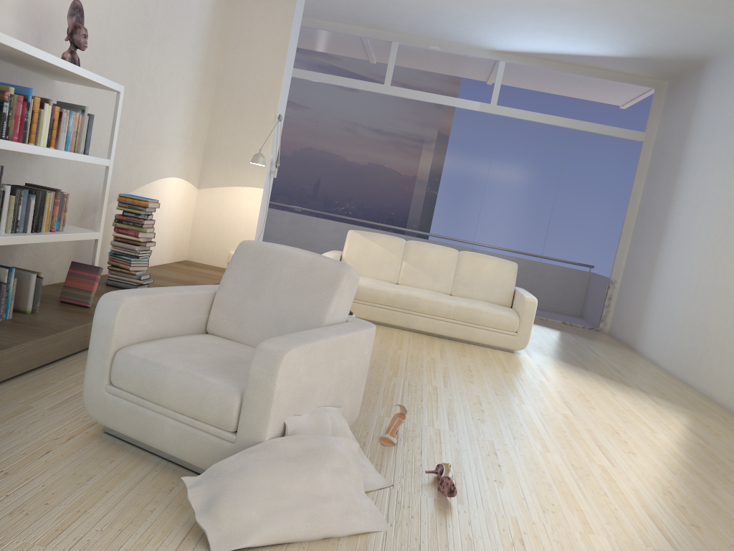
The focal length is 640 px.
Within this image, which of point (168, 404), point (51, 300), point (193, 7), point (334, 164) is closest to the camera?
point (168, 404)

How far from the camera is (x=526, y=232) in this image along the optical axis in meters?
9.14

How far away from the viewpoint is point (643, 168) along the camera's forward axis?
8.89 meters

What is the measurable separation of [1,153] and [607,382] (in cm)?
497

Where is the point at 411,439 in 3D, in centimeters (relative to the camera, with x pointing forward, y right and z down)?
(325, 23, 84)

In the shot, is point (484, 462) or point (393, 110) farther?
point (393, 110)

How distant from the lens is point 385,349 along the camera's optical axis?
522cm

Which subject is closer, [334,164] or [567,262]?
[567,262]

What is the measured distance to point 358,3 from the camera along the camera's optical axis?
798 centimetres

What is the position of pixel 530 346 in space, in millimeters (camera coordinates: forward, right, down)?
(6735, 1735, 756)

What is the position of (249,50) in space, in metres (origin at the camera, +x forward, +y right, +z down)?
(6.68, -1.24, -2.36)

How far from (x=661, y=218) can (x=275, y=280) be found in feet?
21.4

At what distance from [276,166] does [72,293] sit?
3.35 metres

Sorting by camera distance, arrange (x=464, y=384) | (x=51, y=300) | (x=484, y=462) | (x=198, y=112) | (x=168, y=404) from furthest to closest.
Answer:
(x=198, y=112)
(x=464, y=384)
(x=51, y=300)
(x=484, y=462)
(x=168, y=404)

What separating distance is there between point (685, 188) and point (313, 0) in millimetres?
5149

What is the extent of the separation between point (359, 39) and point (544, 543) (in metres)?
8.32

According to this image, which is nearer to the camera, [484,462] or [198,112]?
[484,462]

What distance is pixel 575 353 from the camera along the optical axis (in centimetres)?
688

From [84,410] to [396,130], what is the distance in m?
13.3

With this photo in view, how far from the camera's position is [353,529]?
7.21ft

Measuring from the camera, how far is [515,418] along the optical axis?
13.1 feet

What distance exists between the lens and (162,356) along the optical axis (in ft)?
8.29

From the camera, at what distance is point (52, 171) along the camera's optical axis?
13.7 feet
